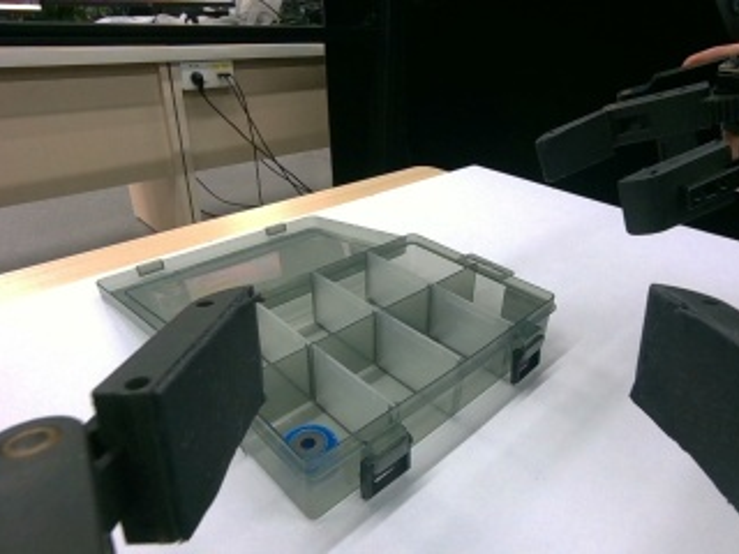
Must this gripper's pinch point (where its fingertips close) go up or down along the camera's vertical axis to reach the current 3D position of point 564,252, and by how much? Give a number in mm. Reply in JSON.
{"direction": "up", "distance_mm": 31}

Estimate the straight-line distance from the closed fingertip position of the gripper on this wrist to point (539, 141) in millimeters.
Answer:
168

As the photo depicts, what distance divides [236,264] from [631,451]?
1.062 ft

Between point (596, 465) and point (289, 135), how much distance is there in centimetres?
119.9

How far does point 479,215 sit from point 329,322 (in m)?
0.284

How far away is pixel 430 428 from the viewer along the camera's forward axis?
0.864ft

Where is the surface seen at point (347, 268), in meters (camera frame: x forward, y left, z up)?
(0.362, 0.015, 0.006)

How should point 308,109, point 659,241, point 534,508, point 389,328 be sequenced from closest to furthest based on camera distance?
point 534,508 < point 389,328 < point 659,241 < point 308,109

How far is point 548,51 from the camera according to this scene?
35.88 inches

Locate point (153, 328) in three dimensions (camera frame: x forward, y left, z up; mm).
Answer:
(322, 133, -32)

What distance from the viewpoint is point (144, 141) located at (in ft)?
3.642

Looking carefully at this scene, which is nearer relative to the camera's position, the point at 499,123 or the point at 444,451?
the point at 444,451

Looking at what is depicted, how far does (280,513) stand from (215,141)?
3.633ft

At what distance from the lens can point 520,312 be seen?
0.312 m

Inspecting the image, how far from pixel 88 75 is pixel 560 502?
43.93 inches

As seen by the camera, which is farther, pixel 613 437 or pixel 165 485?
pixel 613 437

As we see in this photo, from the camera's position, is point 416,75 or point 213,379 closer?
point 213,379

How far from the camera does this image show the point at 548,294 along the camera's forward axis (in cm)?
29.9

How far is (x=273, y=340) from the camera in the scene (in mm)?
302

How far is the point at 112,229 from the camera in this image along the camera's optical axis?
2.034 metres

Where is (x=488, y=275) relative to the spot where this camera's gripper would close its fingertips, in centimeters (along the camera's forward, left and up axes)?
(22.5, -6.2, 0.8)

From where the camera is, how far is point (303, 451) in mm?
246

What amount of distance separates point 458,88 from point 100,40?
70.8 cm

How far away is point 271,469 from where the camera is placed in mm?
237

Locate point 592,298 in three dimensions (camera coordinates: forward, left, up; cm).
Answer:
(39.2, -18.1, -1.8)

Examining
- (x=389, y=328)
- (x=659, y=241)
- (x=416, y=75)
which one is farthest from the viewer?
(x=416, y=75)

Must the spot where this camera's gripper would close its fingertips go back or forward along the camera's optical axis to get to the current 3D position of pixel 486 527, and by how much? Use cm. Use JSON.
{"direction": "forward", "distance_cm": 10.6}
